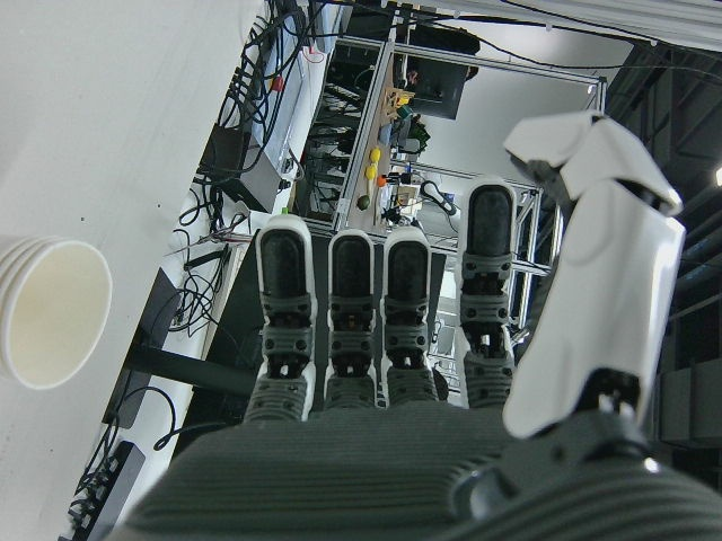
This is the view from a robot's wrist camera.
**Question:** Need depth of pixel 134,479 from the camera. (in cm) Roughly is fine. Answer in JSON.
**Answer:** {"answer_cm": 80}

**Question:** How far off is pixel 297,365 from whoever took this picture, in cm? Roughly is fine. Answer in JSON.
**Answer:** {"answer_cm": 19}

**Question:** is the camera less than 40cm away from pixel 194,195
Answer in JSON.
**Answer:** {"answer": false}

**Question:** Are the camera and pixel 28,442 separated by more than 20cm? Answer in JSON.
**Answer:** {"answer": true}

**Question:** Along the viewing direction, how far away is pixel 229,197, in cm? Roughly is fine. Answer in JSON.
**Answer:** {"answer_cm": 101}

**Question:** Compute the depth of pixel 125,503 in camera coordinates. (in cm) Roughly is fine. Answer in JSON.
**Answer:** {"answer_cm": 81}

